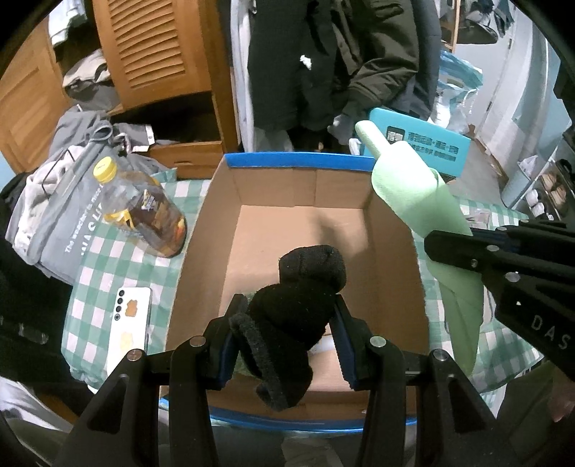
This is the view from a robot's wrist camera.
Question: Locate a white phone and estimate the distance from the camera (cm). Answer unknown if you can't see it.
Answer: 129,323, 26 cm

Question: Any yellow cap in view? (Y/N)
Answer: Y

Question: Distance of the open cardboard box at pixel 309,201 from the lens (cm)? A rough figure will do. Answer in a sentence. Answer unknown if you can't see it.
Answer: From where the picture was taken, the open cardboard box at pixel 309,201 is about 35 cm away.

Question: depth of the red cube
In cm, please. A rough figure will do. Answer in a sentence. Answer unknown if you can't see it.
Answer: unknown

